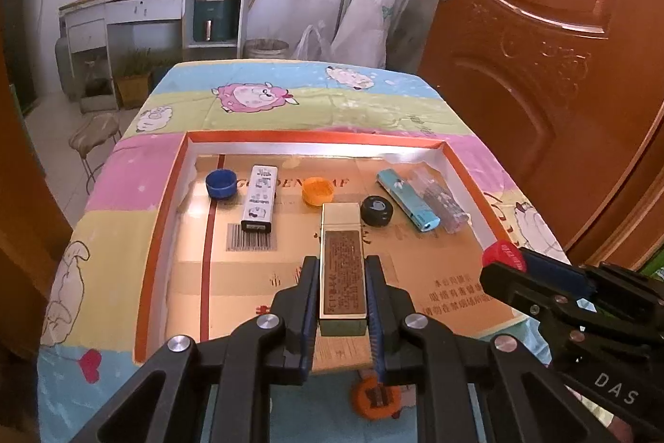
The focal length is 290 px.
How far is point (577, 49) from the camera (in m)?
0.419
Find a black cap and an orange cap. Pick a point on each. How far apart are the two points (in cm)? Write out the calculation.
Black cap: pixel (376, 211), depth ≈ 25.9 cm
Orange cap: pixel (319, 190), depth ≈ 26.8 cm
Offset in the image plane ≈ 5.4 cm
Depth offset = 26.8 - 25.9 = 0.9 cm
Straight-line distance = √(offset in the image plane² + depth offset²) = √(5.4² + 0.9²) = 5.5 cm
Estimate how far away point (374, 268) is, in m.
0.109
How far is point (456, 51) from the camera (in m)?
0.827
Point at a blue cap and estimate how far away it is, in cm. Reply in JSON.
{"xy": [221, 185], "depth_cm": 24.9}
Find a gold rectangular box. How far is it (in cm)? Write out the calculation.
Pixel: (342, 266)
Edges: (320, 269), (364, 269)
Size in the image = 364 - 320 = 44 px
Actual size ≈ 1.7 cm
Distance = focal length · actual size / size in the image = 290 · 1.7 / 44 = 11.2 cm
